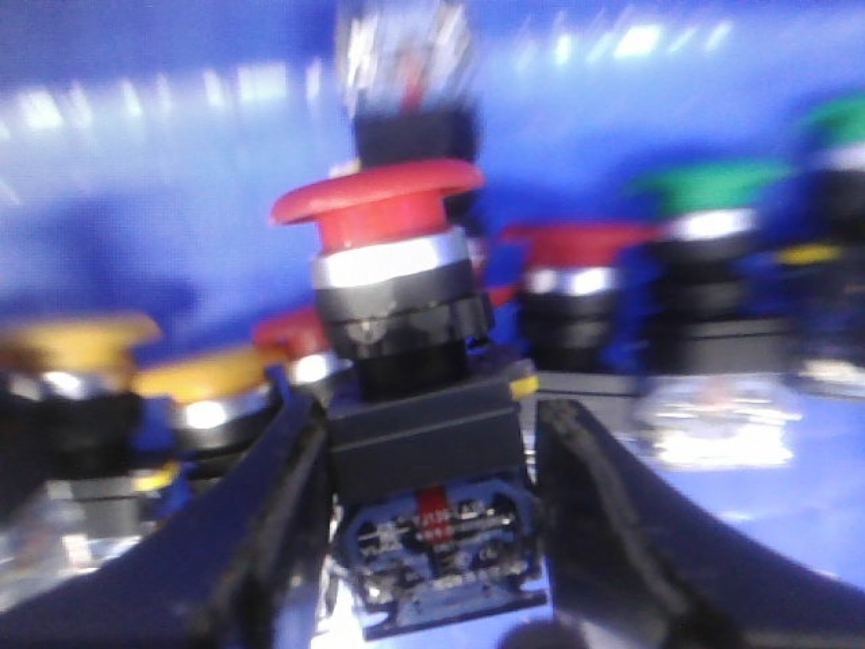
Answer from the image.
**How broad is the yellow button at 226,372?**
1.1 cm

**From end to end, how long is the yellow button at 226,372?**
3.3 cm

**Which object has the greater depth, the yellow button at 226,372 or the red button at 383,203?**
the yellow button

